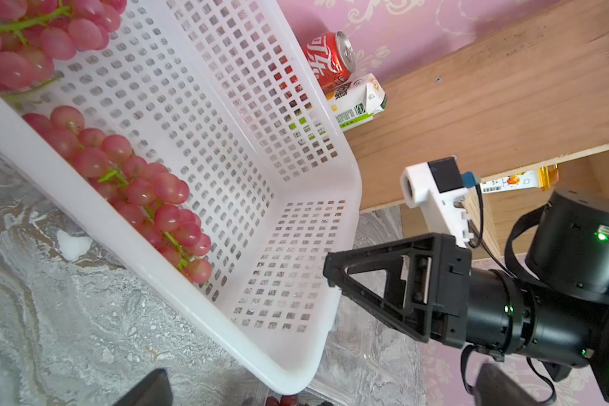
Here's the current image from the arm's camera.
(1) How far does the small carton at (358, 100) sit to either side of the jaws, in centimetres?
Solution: 4.6 centimetres right.
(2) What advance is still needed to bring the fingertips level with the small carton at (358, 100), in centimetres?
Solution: 37.5 centimetres.
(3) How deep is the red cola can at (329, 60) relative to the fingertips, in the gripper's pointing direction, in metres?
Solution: 0.381 metres.
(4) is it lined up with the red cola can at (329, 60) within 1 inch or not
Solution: Nope.
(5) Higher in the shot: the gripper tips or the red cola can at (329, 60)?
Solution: The red cola can at (329, 60).
